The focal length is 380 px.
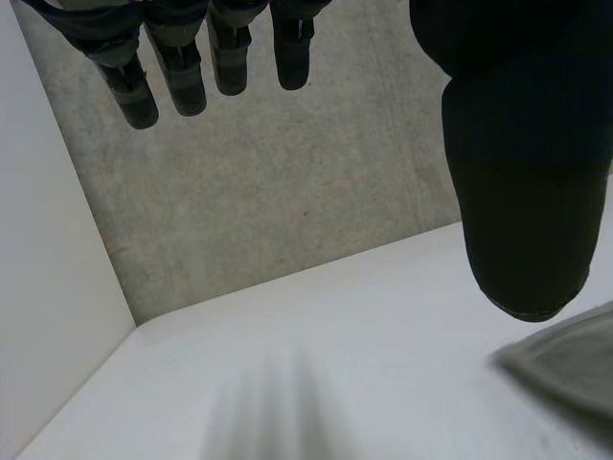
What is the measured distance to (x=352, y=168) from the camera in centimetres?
68.9

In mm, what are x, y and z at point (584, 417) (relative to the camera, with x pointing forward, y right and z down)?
(202, 150, 100)

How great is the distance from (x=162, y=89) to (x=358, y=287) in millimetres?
468

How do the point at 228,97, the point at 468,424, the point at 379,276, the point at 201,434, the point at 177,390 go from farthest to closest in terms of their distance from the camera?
the point at 228,97
the point at 379,276
the point at 177,390
the point at 201,434
the point at 468,424

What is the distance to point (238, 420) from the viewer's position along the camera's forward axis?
0.30 m

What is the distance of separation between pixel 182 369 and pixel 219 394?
0.340 feet

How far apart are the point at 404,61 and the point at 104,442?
694mm

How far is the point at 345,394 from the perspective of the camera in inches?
11.33

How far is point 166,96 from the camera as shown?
2.109 ft

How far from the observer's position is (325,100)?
667mm

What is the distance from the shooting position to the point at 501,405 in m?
0.23

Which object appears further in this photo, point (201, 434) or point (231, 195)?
point (231, 195)

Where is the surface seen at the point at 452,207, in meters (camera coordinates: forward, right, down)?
(0.716, 0.277, -0.049)

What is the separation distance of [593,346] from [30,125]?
0.71 metres

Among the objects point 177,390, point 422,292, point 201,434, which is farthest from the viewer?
point 422,292

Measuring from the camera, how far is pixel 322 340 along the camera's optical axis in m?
0.39

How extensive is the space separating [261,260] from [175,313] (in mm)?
181

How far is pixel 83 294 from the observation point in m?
0.55

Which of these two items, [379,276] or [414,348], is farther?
[379,276]

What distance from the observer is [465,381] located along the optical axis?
259mm

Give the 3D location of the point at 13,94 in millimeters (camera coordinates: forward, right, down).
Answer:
(534, -420, -199)

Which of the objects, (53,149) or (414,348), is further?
(53,149)

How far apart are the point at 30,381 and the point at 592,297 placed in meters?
0.56
